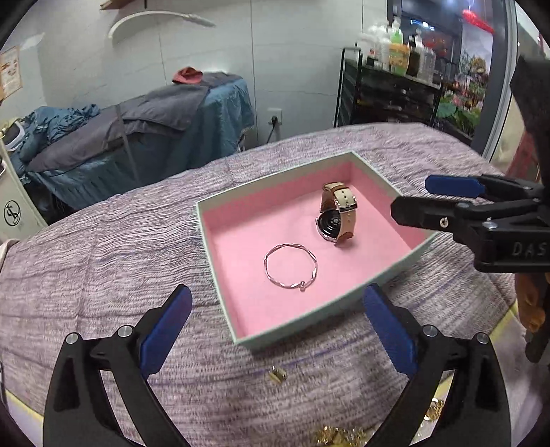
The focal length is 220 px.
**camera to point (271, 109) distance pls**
about 1172 mm

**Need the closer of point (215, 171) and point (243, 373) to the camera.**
point (243, 373)

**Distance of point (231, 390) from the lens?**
about 137 mm

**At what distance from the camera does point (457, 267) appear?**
about 178 mm

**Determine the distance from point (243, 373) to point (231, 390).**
about 20 mm

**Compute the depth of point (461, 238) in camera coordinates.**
about 78 mm

